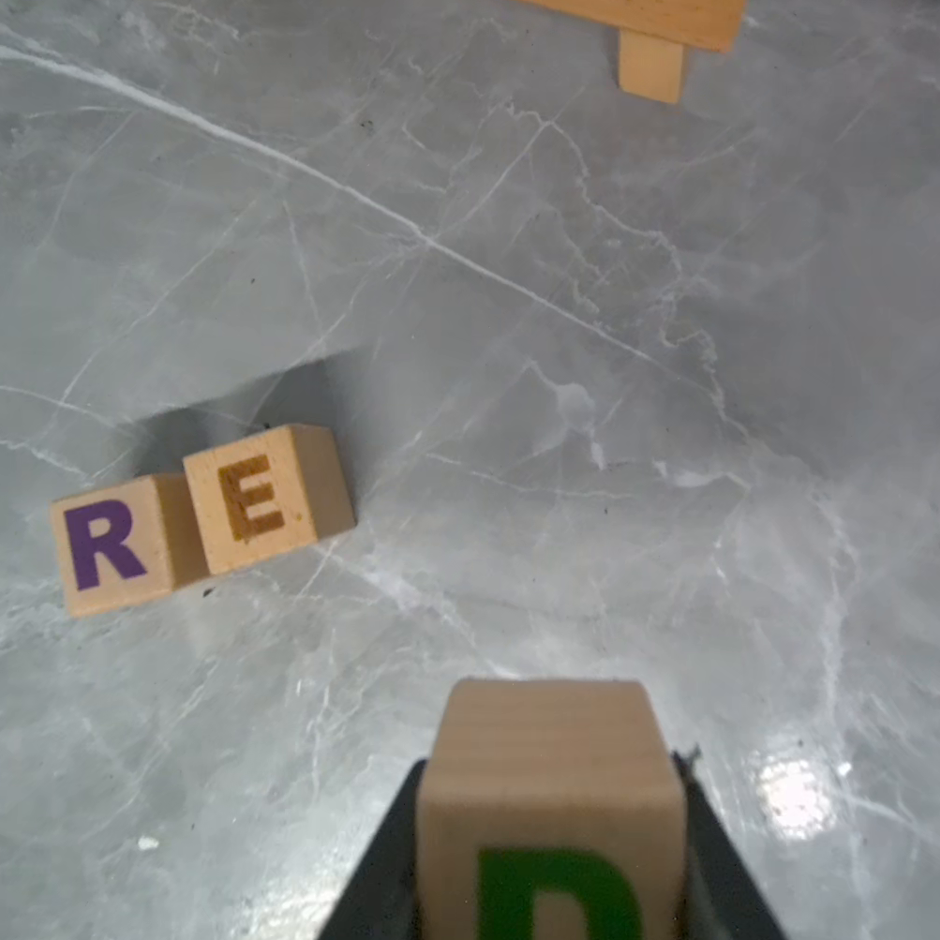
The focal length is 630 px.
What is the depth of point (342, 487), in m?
0.188
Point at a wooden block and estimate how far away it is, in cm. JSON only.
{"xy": [547, 826], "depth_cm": 6.7}
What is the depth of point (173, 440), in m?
0.194
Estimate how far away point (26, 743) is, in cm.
19.2
